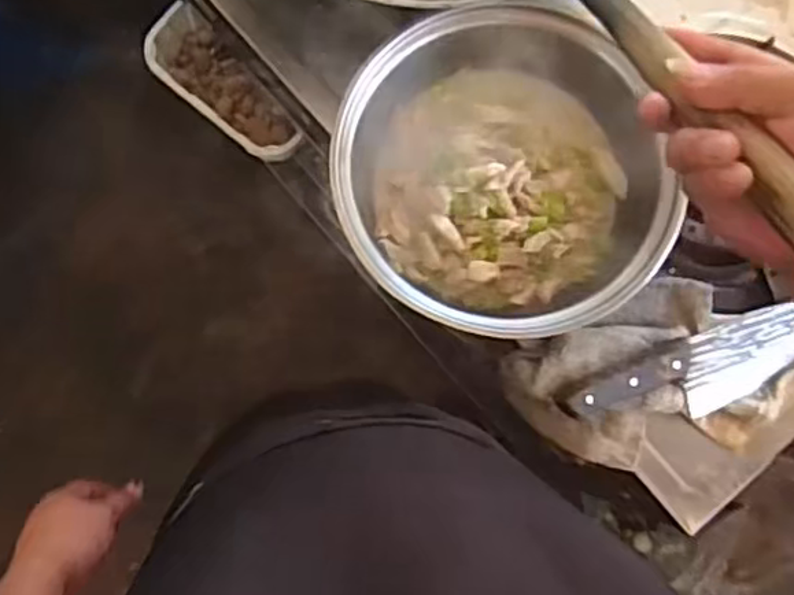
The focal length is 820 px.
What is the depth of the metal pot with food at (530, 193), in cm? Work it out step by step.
Edges: (327, 180), (678, 180)
Physical span ≈ 29.4 cm
Span in the image = 678 − 327 = 351 px
Depth = focal length × physical span ÷ span in the image = 820 × 29.4 ÷ 351 = 68.7 cm
